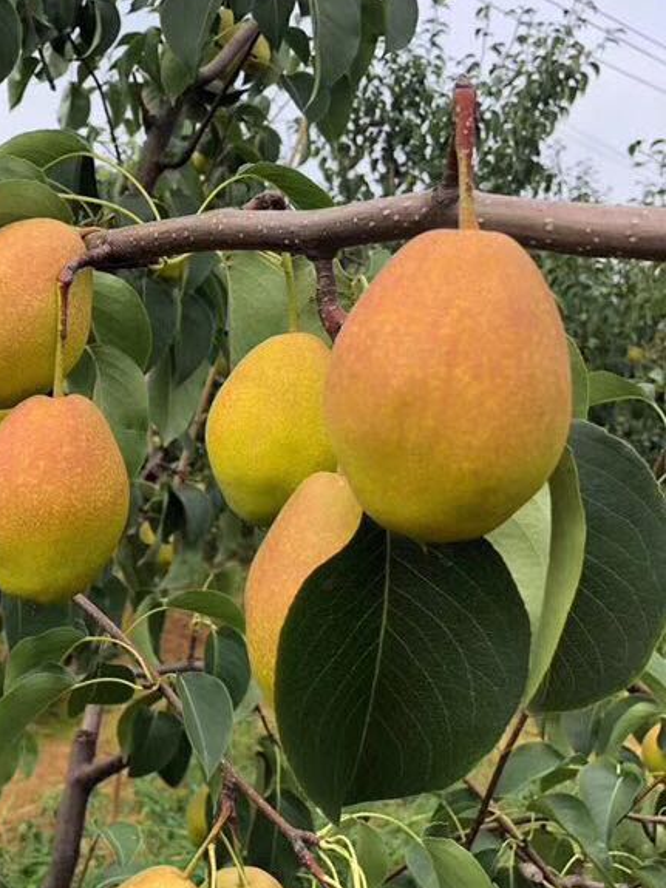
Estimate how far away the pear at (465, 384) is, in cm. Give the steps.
Opposite edges: (449, 229), (449, 541)
Real span ≈ 7.5 cm
Span in pixels = 541 - 229 = 312 px
Focal length ≈ 1180 px
Depth = focal length × real span / span in pixels = 1180 × 7.5 / 312 = 28.4 cm
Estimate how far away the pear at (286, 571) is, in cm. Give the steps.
Opposite edges: (343, 476), (253, 677)
Real span ≈ 6.4 cm
Span in pixels = √((343 - 253)² + (677 - 476)²) = 220 px
Depth = focal length × real span / span in pixels = 1180 × 6.4 / 220 = 34.3 cm
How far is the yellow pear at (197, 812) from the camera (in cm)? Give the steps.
Opposite edges: (197, 788), (196, 846)
Real span ≈ 6.1 cm
Span in pixels = √((197 - 196)² + (846 - 788)²) = 58 px
Depth = focal length × real span / span in pixels = 1180 × 6.1 / 58 = 124.1 cm
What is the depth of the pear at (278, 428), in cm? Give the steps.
Opposite edges: (268, 338), (268, 523)
Real span ≈ 6.5 cm
Span in pixels = 523 - 338 = 185 px
Depth = focal length × real span / span in pixels = 1180 × 6.5 / 185 = 41.5 cm
